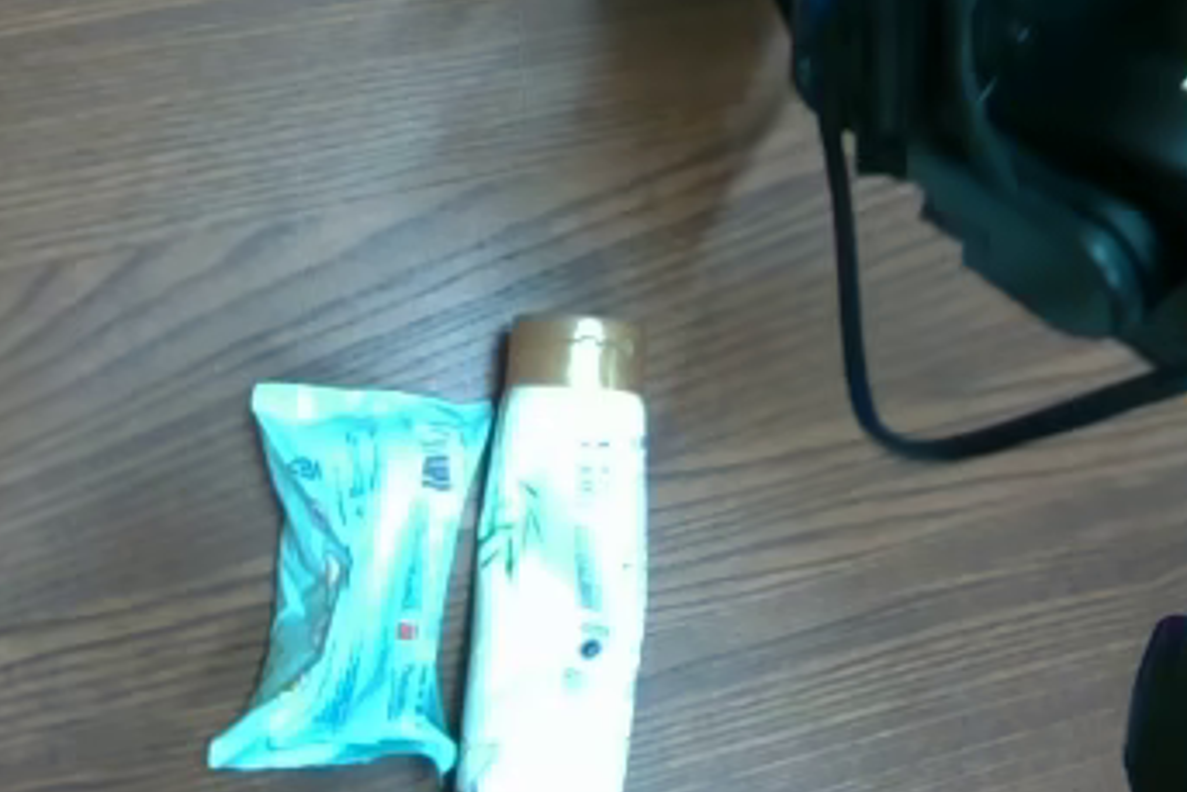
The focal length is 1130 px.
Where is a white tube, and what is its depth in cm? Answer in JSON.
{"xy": [562, 506], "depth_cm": 36.9}
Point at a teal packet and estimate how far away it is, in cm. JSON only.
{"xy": [368, 451], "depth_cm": 38.1}
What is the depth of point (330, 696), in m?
0.359
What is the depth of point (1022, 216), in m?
0.226
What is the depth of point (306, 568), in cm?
38.4
